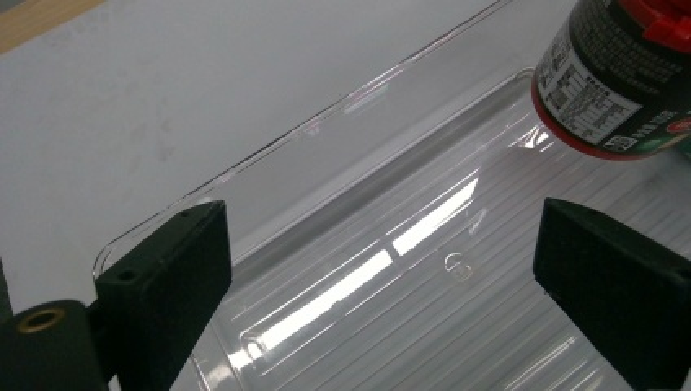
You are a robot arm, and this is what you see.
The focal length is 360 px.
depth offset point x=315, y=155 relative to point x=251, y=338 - 3.8 centimeters
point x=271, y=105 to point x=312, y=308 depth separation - 5.7 centimeters
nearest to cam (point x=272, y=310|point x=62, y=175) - Point x=272, y=310
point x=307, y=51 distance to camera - 26.3 centimeters
